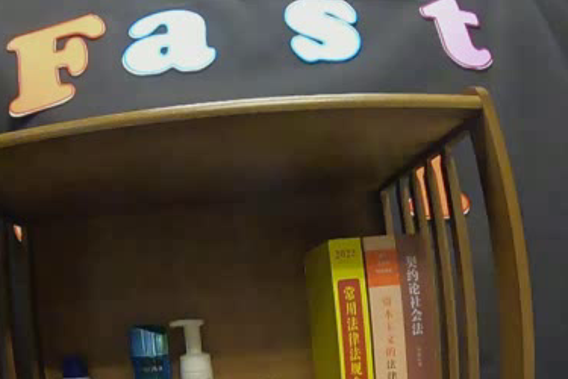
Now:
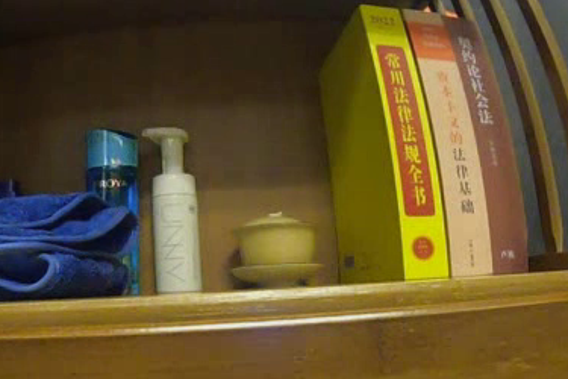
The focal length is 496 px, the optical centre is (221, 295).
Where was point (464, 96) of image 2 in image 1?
[401, 314]
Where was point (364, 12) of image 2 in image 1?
[331, 247]
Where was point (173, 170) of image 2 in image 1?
[194, 352]
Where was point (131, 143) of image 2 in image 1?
[161, 337]
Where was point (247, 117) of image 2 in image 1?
[248, 297]
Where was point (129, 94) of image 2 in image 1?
[156, 275]
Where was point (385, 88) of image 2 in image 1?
[341, 318]
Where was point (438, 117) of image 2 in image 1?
[379, 335]
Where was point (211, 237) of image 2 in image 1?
out of view
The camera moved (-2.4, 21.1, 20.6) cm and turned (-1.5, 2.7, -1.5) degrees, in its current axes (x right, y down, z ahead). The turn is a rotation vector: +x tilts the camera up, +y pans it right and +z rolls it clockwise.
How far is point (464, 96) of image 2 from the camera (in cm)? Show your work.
In image 1: (401, 314)
Lens distortion: too large to triangulate
Depth by eye ≈ 35.7 cm
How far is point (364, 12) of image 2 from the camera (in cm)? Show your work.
In image 1: (331, 247)
Lens distortion: too large to triangulate
Depth by eye ≈ 35.9 cm
